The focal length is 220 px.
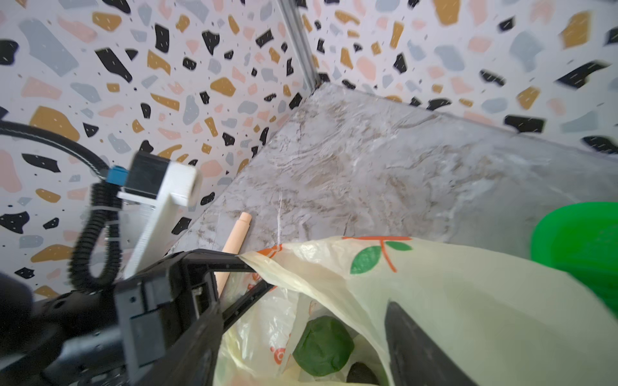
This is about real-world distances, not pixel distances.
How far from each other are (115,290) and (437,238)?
1.316 ft

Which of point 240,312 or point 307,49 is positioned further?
point 307,49

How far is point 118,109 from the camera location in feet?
1.43

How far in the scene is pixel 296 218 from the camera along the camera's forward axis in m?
0.47

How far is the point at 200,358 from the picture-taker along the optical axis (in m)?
0.07

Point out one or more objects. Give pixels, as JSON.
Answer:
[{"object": "dark green fruit", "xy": [323, 348]}, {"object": "blackish fruit", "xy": [363, 372]}]

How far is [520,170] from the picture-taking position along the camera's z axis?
361mm

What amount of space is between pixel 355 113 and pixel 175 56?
427 millimetres

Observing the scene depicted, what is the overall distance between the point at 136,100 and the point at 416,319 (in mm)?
578

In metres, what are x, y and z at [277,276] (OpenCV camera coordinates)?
(-0.020, 0.060, 0.162)

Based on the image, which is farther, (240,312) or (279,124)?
(279,124)

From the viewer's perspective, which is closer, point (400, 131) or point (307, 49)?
point (400, 131)

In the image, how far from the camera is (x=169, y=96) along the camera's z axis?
0.48m

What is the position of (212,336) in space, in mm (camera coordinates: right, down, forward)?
(-36, 53, 84)

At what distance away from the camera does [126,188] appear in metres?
0.15

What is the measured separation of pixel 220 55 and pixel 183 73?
0.308 feet

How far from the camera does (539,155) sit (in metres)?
0.36

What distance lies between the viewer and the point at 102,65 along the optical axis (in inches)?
15.55
